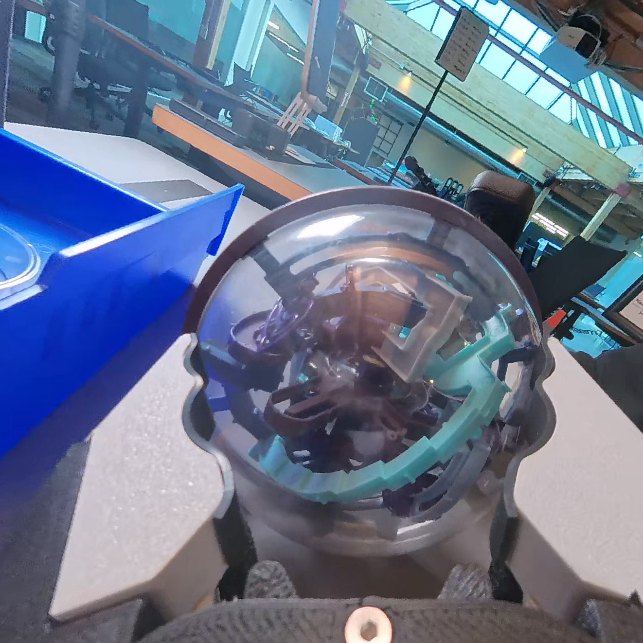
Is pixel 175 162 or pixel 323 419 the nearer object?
pixel 323 419

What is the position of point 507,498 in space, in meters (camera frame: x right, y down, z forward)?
(0.034, 0.033, 0.065)

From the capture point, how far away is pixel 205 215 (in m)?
0.29

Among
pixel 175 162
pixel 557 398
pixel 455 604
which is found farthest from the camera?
pixel 175 162

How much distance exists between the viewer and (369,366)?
0.421ft

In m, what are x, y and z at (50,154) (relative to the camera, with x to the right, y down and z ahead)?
(-0.213, -0.130, 0.367)

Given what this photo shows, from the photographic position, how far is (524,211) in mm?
257

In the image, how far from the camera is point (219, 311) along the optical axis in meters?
0.14

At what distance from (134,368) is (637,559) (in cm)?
26.4

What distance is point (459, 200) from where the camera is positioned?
181.11 inches

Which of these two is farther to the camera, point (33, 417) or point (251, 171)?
point (251, 171)

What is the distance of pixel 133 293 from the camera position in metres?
0.23

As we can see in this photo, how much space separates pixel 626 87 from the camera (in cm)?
434.9

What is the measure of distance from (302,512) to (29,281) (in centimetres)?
22.7

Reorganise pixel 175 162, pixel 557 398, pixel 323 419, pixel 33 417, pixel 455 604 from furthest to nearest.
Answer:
pixel 175 162, pixel 33 417, pixel 323 419, pixel 557 398, pixel 455 604

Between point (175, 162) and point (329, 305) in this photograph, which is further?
point (175, 162)

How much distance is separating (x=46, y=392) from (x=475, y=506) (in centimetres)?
19.0

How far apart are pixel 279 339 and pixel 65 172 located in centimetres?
32.6

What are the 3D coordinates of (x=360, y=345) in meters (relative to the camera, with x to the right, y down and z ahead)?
(0.014, 0.009, 0.129)

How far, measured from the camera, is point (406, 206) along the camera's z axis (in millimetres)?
132

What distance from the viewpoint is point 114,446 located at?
0.09 meters

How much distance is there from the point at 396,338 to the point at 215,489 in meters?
0.07

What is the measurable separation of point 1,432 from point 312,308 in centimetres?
13.5
